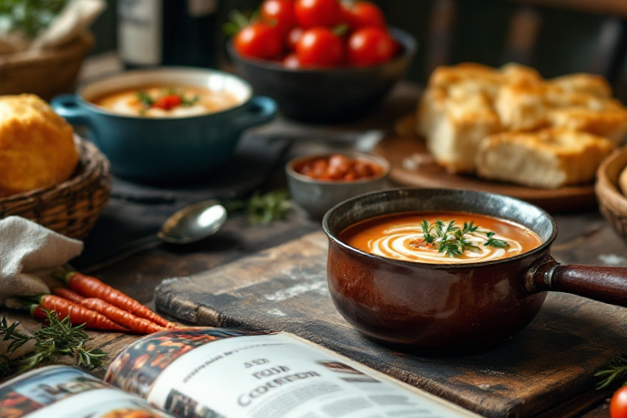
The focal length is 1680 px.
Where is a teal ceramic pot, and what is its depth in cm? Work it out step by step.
Position in the image: (166, 133)
Edges: (62, 116), (274, 116)
Size in pixels = 274 - 62 = 212 px
Actual size ~ 19.8 cm
Distance = focal length * actual size / size in pixels = 1680 * 19.8 / 212 = 156.9 cm
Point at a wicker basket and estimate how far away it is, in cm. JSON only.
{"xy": [31, 204], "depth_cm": 135.2}
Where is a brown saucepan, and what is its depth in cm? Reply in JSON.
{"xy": [466, 286], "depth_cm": 119.4}
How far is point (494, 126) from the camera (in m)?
1.59
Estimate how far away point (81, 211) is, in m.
1.40
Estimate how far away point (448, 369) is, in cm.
122.6
